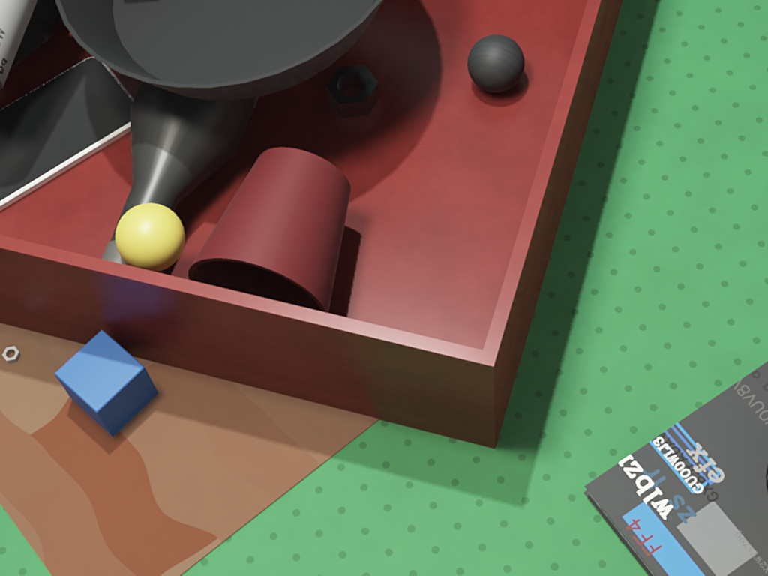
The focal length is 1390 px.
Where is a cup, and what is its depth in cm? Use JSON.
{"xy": [280, 232], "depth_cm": 84.0}
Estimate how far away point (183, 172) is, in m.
0.91
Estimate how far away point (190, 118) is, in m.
0.91
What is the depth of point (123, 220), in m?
0.85
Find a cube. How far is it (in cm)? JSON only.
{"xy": [106, 382], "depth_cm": 85.3}
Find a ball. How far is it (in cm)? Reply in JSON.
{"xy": [496, 63], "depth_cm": 94.9}
